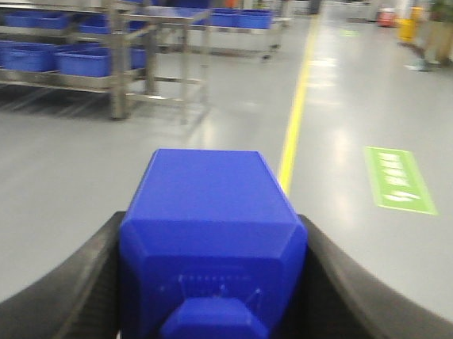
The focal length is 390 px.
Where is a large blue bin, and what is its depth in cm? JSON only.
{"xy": [211, 230], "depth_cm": 10.4}
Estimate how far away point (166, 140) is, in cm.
269.9
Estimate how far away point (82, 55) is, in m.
2.741
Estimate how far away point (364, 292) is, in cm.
7.9
